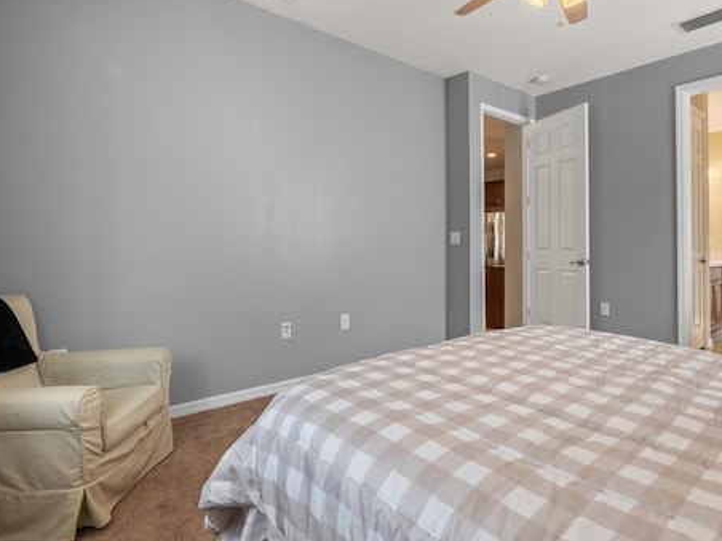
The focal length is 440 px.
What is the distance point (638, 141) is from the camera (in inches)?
141

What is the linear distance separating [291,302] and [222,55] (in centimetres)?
174

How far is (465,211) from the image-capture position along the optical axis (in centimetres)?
394

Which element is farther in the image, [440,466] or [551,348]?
[551,348]

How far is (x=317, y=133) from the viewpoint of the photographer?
131 inches

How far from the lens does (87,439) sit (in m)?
1.79

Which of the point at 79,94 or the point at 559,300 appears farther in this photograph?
the point at 559,300

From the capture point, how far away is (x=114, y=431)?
1.92m

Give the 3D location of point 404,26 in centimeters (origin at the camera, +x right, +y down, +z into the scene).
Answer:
(33, -182, 312)

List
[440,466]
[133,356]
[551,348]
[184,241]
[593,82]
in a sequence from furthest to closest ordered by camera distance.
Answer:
[593,82] > [184,241] > [133,356] > [551,348] > [440,466]

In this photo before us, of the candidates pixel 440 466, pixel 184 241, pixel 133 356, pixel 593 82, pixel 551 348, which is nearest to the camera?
pixel 440 466

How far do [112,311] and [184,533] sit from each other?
4.47 ft

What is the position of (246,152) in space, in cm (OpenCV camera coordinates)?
(-76, -81, 304)

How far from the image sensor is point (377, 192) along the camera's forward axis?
12.0 ft

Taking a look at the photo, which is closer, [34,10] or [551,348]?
[551,348]

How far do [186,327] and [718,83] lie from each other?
14.2 feet

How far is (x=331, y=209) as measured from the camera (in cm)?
343

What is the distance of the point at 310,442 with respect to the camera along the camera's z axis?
3.49 ft

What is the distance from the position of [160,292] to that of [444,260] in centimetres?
242

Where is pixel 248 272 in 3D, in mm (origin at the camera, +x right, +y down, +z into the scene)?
(-744, 0, 3091)

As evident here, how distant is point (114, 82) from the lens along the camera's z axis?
8.56ft

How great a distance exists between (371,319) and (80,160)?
2.22 m

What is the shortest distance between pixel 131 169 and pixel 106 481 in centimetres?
164
